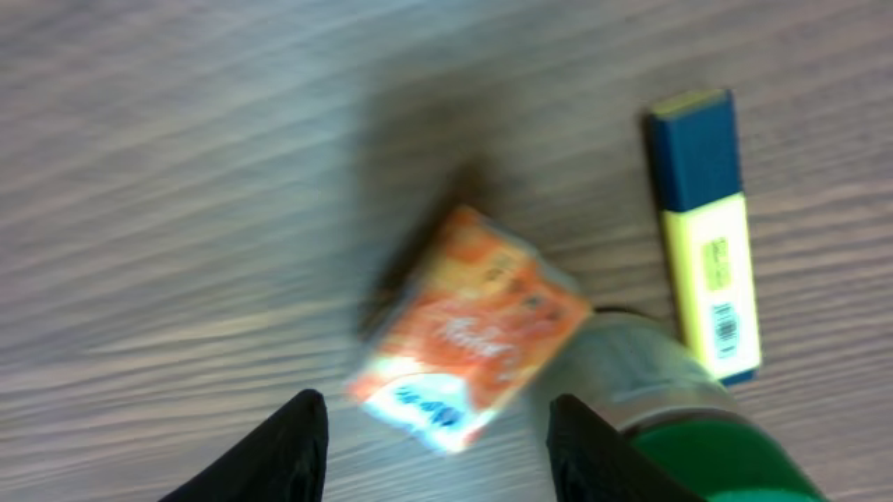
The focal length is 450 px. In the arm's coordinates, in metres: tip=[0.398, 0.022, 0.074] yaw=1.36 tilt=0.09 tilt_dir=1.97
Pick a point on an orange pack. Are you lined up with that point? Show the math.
Orange pack: pixel (491, 308)
Where the gripper would land: (431, 299)
Offset right in the picture ≈ 0.019 m
Offset up in the picture ≈ -0.004 m
Picture right, in the arm's axes = (cos(yaw), sin(yaw)) = (cos(1.36), sin(1.36)) = (0.209, 0.978)
Picture up, in the arm's axes = (-sin(yaw), cos(yaw)) = (-0.978, 0.209)
Move = offset right × picture right + offset up × picture up = 0.019 × (0.209, 0.978) + (-0.004) × (-0.978, 0.209) = (0.008, 0.018) m
Target = tip + move = (0.398, 0.022) + (0.008, 0.018) = (0.406, 0.040) m
Distance to move = √(0.008² + 0.018²) = 0.01970 m
Lined up (within 0.02 m)? 0.01970 < 0.02, so yes
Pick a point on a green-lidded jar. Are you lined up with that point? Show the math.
Green-lidded jar: pixel (624, 367)
Where the gripper would land: (431, 299)
Offset right in the picture ≈ 0.065 m
Offset up in the picture ≈ -0.025 m
Picture right, in the arm's axes = (cos(yaw), sin(yaw)) = (cos(1.36), sin(1.36)) = (0.209, 0.978)
Picture up, in the arm's axes = (-sin(yaw), cos(yaw)) = (-0.978, 0.209)
Move = offset right × picture right + offset up × picture up = 0.065 × (0.209, 0.978) + (-0.025) × (-0.978, 0.209) = (0.038, 0.058) m
Target = tip + move = (0.398, 0.022) + (0.038, 0.058) = (0.436, 0.080) m
Distance to move = √(0.038² + 0.058²) = 0.069 m
Lined up (within 0.02 m)? 0.069 ≥ 0.02, so no
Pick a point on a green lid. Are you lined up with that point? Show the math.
Green lid: pixel (715, 453)
Where the gripper would land: (431, 299)
Offset right in the picture ≈ 0.072 m
Offset up in the picture ≈ -0.025 m
Picture right, in the arm's axes = (cos(yaw), sin(yaw)) = (cos(1.36), sin(1.36)) = (0.209, 0.978)
Picture up, in the arm's axes = (-sin(yaw), cos(yaw)) = (-0.978, 0.209)
Move = offset right × picture right + offset up × picture up = 0.072 × (0.209, 0.978) + (-0.025) × (-0.978, 0.209) = (0.039, 0.065) m
Target = tip + move = (0.398, 0.022) + (0.039, 0.065) = (0.437, 0.087) m
Distance to move = √(0.039² + 0.065²) = 0.076 m
Lined up (within 0.02 m)? 0.076 ≥ 0.02, so no
